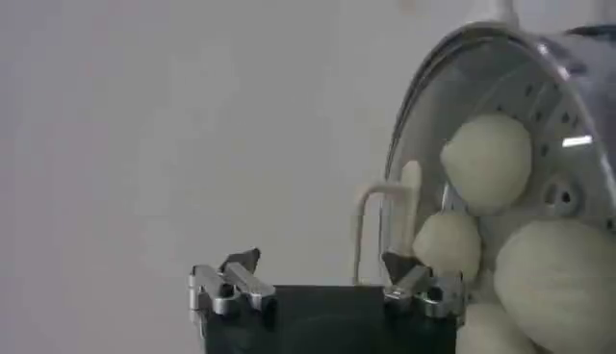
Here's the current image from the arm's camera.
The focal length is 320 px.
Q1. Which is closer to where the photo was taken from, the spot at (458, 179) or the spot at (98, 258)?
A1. the spot at (458, 179)

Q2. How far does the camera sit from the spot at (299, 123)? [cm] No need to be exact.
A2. 57 cm

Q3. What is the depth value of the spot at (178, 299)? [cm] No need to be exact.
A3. 56 cm

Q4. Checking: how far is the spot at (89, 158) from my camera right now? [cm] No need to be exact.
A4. 56 cm

